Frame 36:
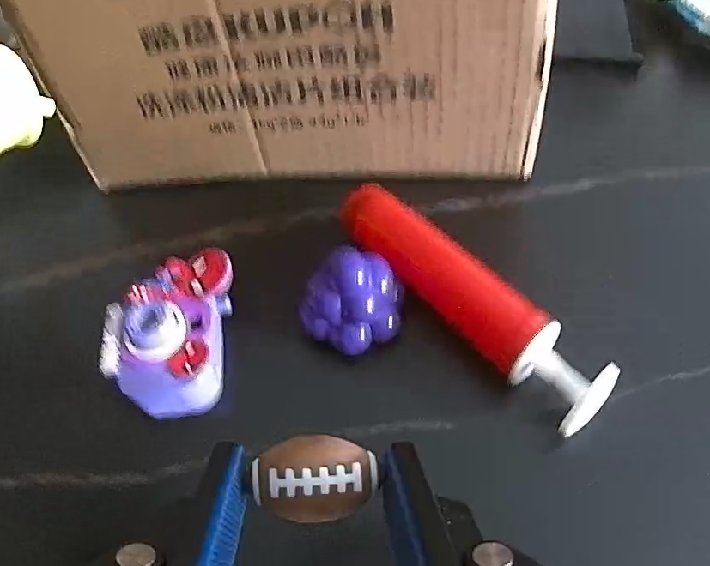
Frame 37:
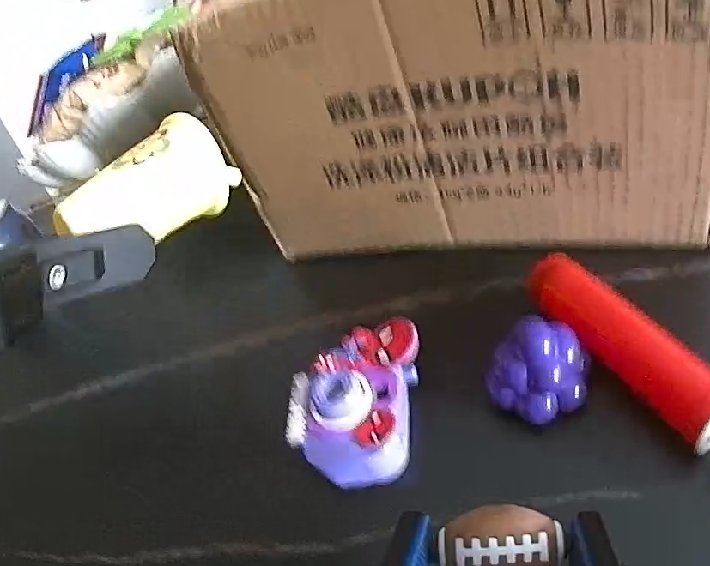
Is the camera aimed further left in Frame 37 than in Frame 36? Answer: yes
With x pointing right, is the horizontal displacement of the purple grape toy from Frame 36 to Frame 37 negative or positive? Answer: positive
